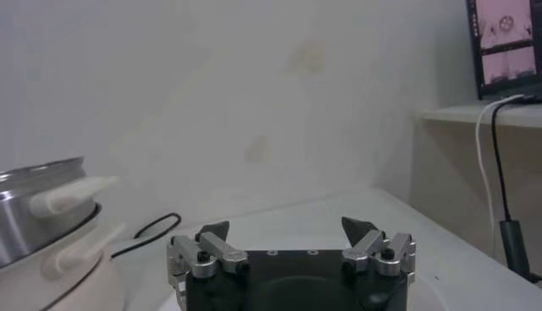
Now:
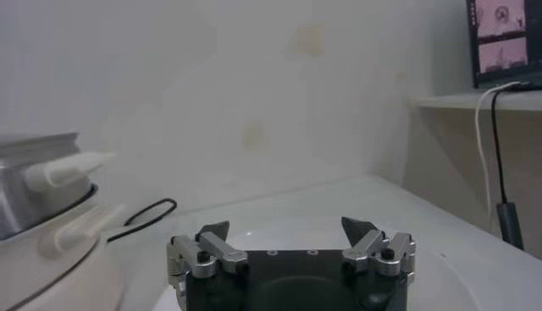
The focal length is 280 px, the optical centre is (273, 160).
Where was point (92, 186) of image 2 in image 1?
[96, 206]
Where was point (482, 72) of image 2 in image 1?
[486, 83]
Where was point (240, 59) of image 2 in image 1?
[241, 78]
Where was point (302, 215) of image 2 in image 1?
[302, 231]
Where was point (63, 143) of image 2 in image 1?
[70, 169]
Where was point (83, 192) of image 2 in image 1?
[86, 214]
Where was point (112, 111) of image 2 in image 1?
[121, 131]
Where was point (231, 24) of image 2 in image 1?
[232, 45]
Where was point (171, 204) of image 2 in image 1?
[176, 219]
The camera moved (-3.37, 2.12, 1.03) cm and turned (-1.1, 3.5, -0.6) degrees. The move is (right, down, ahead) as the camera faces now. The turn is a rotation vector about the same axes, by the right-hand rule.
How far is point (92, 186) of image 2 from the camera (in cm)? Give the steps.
In image 1: (96, 206)
Lens distortion: small
Without the rotation = (96, 206) rotated by (1.1, -3.5, 0.6) degrees = (71, 200)
Disparity in x = 71 − 92 = -21 px
Pixels from centre = 71 − 273 = -202 px
Depth = (focal length × move right − pixels from centre × move ahead) / disparity = (280 × (-3.37) − (-202) × 1.03) / (-21) = (-943.6 − (-208.06)) / (-21) = -735.54 / (-21) = 35.0 cm
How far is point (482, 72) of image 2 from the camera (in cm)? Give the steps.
In image 1: (486, 83)
Lens distortion: small
Without the rotation = (486, 83) rotated by (1.1, -3.5, 0.6) degrees = (462, 83)
Disparity in x = 462 − 482 = -20 px
Pixels from centre = 462 − 273 = 189 px
Depth = (focal length × move right − pixels from centre × move ahead) / disparity = (280 × (-3.37) − 189 × 1.03) / (-20) = (-943.6 − 194.67) / (-20) = -1138.27 / (-20) = 56.9 cm
